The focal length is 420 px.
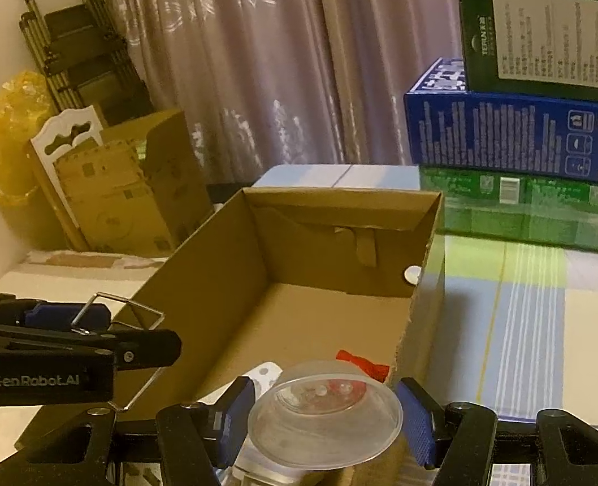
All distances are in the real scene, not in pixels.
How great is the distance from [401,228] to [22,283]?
1.44m

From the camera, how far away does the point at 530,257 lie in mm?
451

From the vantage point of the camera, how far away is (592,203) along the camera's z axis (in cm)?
39.7

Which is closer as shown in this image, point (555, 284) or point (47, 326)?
point (47, 326)

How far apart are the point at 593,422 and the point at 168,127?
47.76 inches

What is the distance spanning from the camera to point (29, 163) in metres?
1.27

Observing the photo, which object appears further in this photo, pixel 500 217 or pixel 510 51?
pixel 500 217

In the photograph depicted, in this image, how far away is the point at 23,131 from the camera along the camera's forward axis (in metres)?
1.22

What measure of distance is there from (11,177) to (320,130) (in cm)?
120.7

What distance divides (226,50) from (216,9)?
182mm

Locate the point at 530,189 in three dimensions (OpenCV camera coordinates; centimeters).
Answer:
(26.2, -6.6, 43.0)

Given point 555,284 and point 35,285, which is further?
point 35,285

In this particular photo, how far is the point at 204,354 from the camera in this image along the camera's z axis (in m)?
0.40

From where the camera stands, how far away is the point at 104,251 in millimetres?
1351

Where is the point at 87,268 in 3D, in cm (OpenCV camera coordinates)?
(-69.1, 7.0, 125.8)

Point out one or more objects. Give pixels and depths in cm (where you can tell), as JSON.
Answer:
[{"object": "folded ladder", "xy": [73, 47], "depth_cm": 151.7}, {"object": "clear plastic cup", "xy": [324, 423]}]

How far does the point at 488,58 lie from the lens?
37.6 cm

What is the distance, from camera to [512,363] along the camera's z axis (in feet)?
1.11
